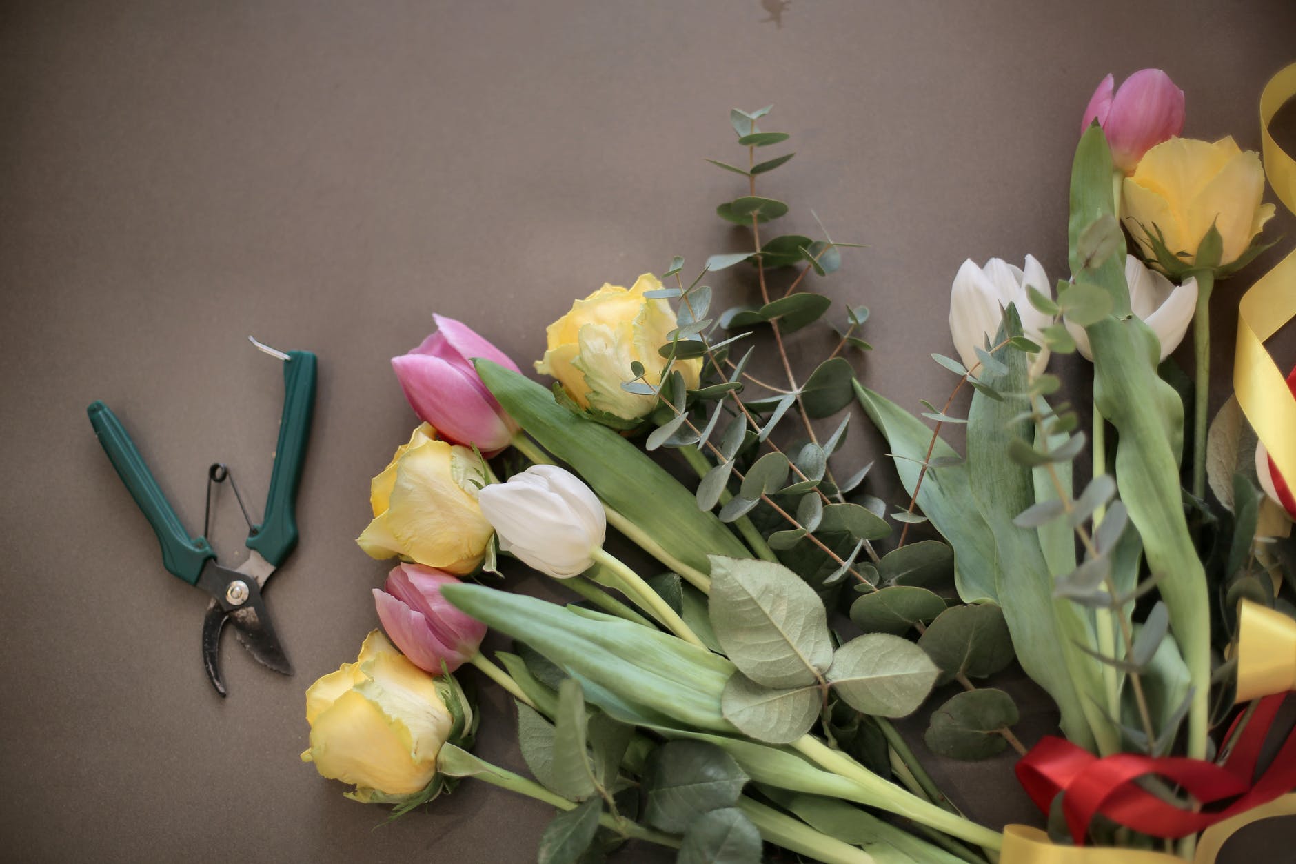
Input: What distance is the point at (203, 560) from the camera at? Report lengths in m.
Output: 0.578 m
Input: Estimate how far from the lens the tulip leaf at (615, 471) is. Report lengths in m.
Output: 0.529 m
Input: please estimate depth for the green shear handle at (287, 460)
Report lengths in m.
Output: 0.581 m
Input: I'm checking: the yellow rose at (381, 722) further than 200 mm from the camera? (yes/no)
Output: Yes
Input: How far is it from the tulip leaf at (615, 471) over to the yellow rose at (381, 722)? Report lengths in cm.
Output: 15.0 cm
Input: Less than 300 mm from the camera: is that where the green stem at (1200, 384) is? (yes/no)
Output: No
